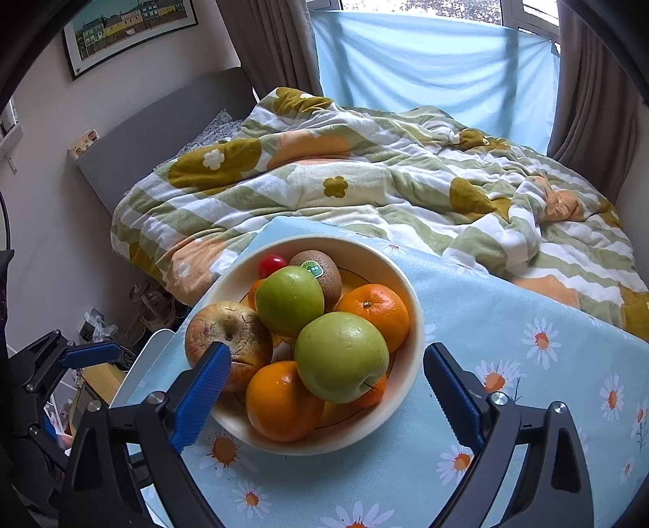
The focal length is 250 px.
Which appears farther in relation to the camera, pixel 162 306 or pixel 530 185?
pixel 162 306

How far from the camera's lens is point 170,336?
0.227 m

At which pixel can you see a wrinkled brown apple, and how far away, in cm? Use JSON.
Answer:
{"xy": [221, 329], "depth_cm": 17.0}

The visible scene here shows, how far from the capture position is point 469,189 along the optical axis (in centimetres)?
51.5

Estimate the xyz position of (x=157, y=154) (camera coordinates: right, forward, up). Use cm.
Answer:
(-77.7, 86.4, 57.6)

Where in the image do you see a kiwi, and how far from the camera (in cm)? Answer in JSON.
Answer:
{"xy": [325, 274], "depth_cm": 21.4}

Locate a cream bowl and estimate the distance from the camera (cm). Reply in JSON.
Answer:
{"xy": [414, 325], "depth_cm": 17.9}

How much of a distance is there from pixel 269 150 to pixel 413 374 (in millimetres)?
754

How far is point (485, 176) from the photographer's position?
0.620m

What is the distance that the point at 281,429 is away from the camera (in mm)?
134

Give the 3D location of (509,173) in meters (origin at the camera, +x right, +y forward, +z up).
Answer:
(0.604, 0.595, 0.341)

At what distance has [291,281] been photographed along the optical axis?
170mm

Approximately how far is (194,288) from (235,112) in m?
1.139

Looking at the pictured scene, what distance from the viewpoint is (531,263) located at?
426mm

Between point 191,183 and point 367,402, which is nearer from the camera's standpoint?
point 367,402

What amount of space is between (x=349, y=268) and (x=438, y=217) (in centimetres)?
41.5

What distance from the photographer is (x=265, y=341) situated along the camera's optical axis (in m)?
0.176

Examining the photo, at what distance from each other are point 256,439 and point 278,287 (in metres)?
0.111

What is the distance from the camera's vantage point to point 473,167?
2.177 ft

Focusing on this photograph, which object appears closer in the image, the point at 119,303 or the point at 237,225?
the point at 237,225
